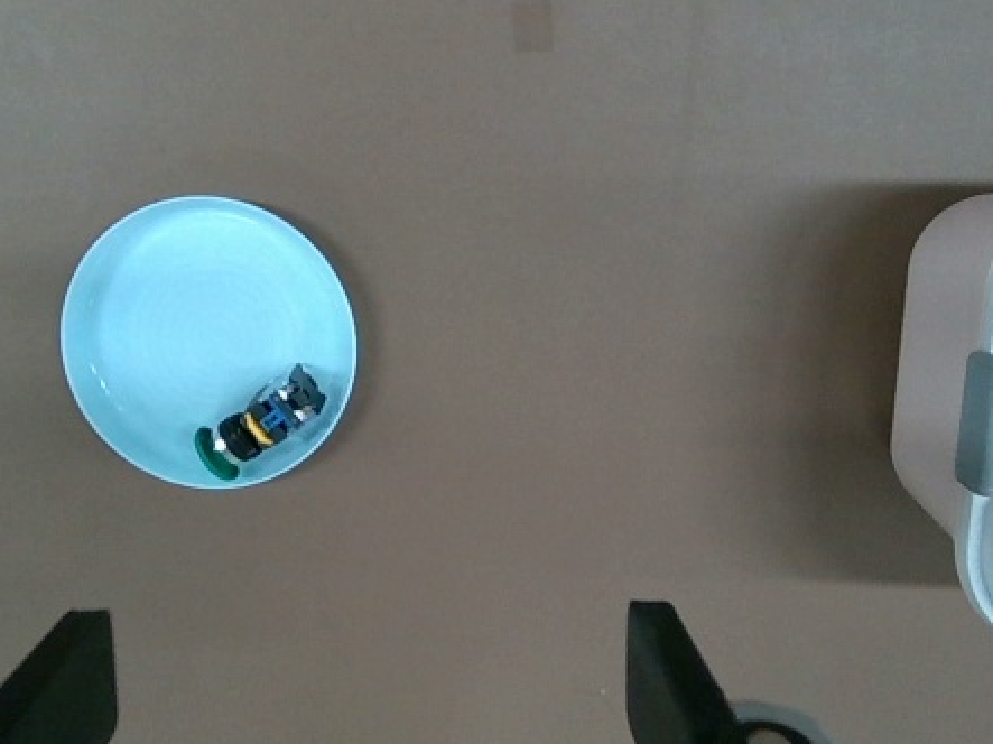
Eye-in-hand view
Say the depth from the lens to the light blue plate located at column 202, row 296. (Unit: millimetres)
The depth is 545 millimetres.
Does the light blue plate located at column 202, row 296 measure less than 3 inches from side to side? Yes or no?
No
